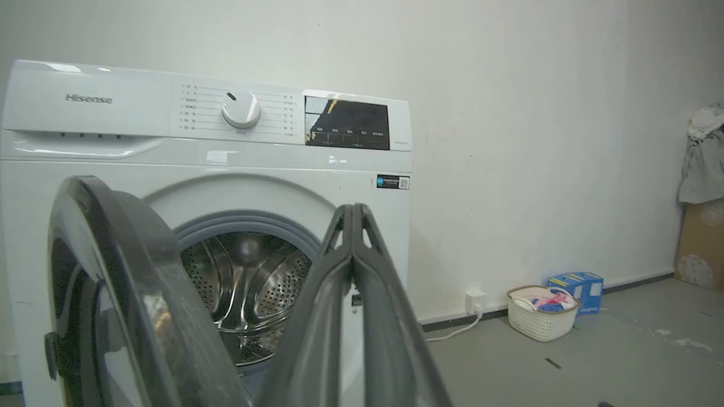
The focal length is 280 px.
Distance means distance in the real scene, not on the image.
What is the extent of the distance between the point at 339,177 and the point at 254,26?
2.362 feet

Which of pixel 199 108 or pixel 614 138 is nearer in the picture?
pixel 199 108

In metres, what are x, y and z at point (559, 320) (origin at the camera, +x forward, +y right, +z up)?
(1.172, 0.871, -0.537)

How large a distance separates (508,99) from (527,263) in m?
0.81

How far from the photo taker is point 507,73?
3.793 feet

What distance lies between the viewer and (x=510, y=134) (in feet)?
3.96

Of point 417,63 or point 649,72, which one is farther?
point 649,72

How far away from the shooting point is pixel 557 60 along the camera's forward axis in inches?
48.20

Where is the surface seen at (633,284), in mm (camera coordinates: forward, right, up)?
(1654, 1723, -551)

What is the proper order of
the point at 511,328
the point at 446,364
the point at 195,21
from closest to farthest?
the point at 195,21
the point at 446,364
the point at 511,328

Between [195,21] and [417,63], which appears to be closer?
[195,21]

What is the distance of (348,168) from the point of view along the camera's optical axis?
47.0 centimetres

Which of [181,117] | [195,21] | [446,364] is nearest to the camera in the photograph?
[181,117]

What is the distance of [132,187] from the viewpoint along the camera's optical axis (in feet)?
1.22

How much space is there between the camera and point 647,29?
138.7 centimetres

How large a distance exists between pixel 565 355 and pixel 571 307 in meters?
0.21

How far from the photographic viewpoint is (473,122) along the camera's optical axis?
1144 mm

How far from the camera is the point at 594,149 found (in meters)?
1.37

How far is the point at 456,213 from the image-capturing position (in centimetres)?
119.6

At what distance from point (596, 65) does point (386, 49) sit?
3.661 feet

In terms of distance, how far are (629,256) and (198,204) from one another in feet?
7.48

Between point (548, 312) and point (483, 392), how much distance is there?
50.4 centimetres

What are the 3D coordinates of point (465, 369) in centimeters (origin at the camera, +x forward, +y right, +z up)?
(101.0, 39.3, -64.1)
